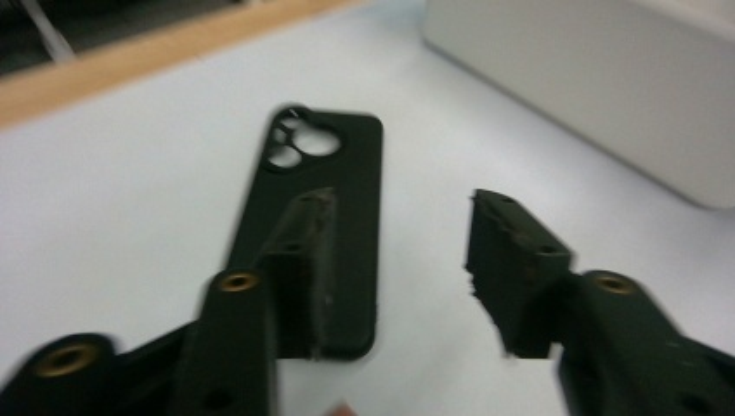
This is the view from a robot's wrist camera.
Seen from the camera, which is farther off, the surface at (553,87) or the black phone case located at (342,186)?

The surface at (553,87)

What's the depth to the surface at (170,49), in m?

0.345 meters

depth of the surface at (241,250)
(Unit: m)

0.192 meters

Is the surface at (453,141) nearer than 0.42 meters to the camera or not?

Yes

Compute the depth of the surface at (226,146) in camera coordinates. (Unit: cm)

24.7 centimeters

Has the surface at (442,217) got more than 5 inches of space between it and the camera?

Yes

